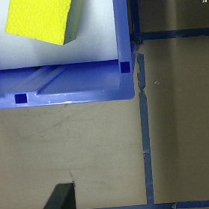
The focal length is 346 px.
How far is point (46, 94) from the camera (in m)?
0.306
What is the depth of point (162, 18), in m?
0.437
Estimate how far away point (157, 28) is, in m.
0.440
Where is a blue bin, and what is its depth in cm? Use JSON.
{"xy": [23, 91], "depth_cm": 30.8}
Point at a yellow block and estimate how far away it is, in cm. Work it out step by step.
Position in the image: (43, 9)
Edges: (9, 3), (69, 15)
Span in pixels = sqrt((69 - 9)**2 + (15 - 3)**2) = 61 px
Physical span ~ 5.9 cm
Depth = focal length * physical span / span in pixels = 346 * 5.9 / 61 = 33.5 cm
